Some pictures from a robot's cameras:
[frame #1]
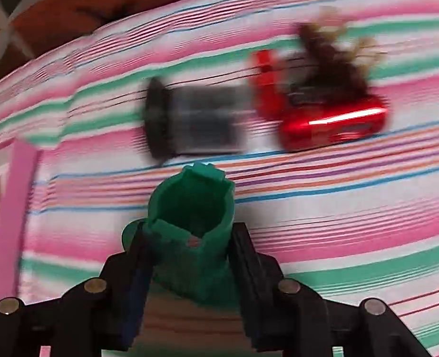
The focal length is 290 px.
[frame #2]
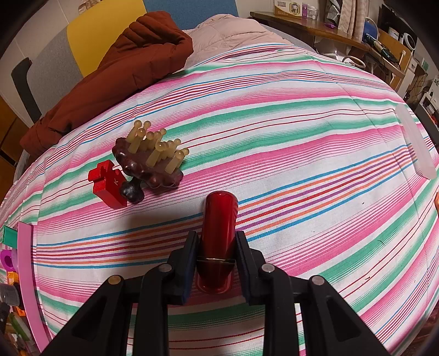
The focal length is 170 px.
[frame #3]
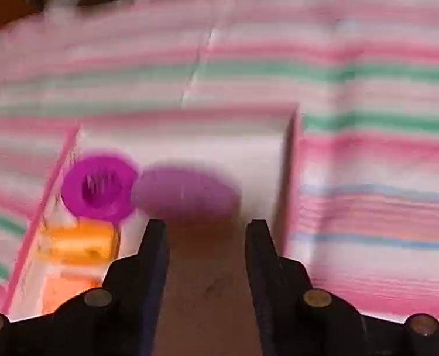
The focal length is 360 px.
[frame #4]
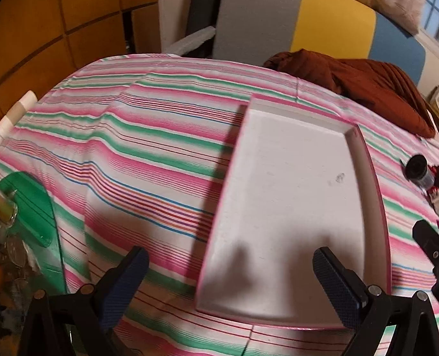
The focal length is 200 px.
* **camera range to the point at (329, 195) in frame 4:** 0.21 metres
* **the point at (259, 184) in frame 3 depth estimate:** 0.23 metres
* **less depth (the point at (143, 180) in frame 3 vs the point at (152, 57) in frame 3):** The point at (143, 180) in frame 3
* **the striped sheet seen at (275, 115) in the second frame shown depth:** 0.17 metres
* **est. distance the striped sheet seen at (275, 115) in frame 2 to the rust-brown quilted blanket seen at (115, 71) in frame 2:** 0.25 metres
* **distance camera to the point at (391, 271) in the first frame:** 0.14 metres
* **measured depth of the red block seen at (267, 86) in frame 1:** 0.17 metres
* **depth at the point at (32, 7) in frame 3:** 1.01 metres
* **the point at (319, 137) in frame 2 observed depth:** 0.15 metres
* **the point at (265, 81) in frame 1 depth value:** 0.17 metres
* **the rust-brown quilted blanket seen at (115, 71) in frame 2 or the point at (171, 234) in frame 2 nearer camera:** The point at (171, 234) in frame 2
